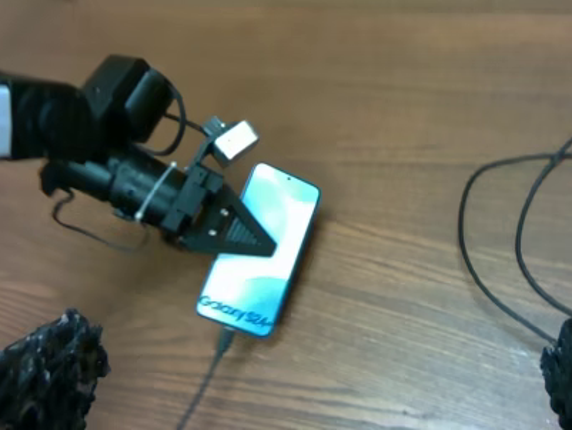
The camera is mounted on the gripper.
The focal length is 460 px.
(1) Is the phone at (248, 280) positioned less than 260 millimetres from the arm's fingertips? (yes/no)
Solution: No
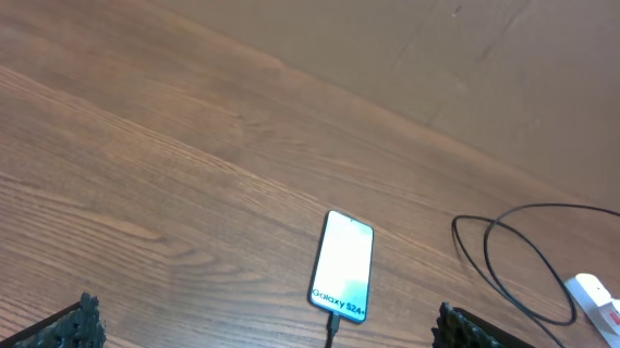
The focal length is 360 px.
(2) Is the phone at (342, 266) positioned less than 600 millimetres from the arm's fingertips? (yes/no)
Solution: Yes
